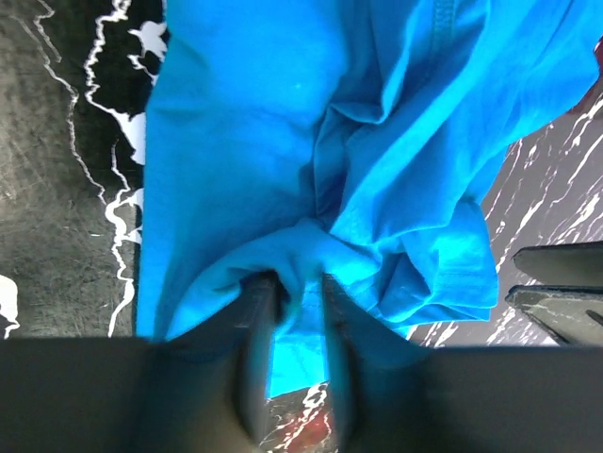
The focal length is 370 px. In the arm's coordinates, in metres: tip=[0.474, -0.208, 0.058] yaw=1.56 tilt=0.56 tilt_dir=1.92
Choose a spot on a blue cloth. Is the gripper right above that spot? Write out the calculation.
Blue cloth: pixel (330, 136)
Spot straight below the gripper: (298, 277)
Error right in the image ~ 0.031 m
Error up in the image ~ 0.043 m
Image right, in the arm's axes = (cos(yaw), sin(yaw)) = (cos(1.56), sin(1.56)) = (0.011, 1.000)
Image up, in the arm's axes = (-sin(yaw), cos(yaw)) = (-1.000, 0.011)
Move = error right * image right + error up * image up = 0.031 * (0.011, 1.000) + 0.043 * (-1.000, 0.011) = (-0.043, 0.031) m
Target = tip + move = (0.474, -0.208) + (-0.043, 0.031) = (0.431, -0.177) m
Length of the move = sqrt((-0.043)**2 + 0.031**2) = 0.053 m
Lined up (within 0.02 m)? 0.053 >= 0.02, so no
